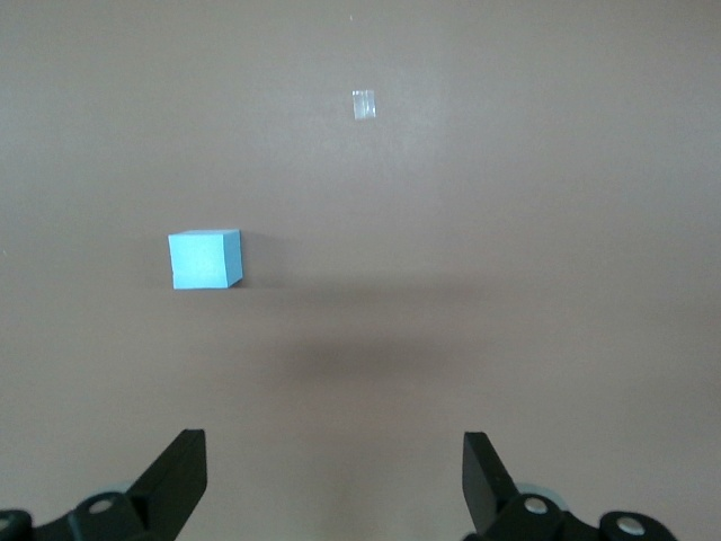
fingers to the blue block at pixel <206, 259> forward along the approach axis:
0.322 meters
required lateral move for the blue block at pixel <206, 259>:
left
